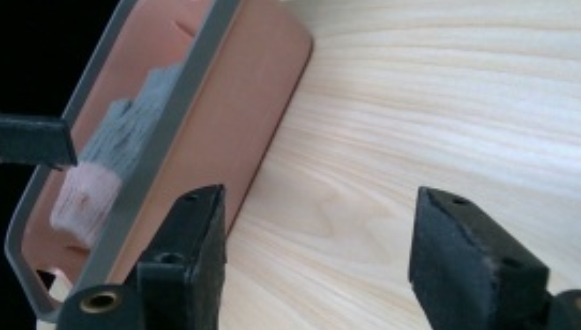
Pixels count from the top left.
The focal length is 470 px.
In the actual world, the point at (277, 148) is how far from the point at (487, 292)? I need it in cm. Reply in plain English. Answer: The 3D distance between the point at (277, 148) and the point at (487, 292) comes to 26.2 cm.
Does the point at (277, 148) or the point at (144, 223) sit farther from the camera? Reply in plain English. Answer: Looking at the point at (277, 148) and the point at (144, 223), the one further back is the point at (277, 148).
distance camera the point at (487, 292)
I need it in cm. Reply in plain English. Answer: Seen from the camera, the point at (487, 292) lies at a depth of 7.2 cm.
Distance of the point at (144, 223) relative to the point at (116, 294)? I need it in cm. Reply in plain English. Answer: A string stretched from the point at (116, 294) to the point at (144, 223) would measure 21.5 cm.
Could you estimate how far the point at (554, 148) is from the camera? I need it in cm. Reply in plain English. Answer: From where the picture was taken, the point at (554, 148) is about 20.1 cm away.
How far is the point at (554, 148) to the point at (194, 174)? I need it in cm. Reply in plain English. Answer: The straight-line distance between the point at (554, 148) and the point at (194, 174) is 19.6 cm.
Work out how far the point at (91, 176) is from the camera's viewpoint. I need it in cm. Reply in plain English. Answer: In camera coordinates, the point at (91, 176) has a depth of 33.2 cm.
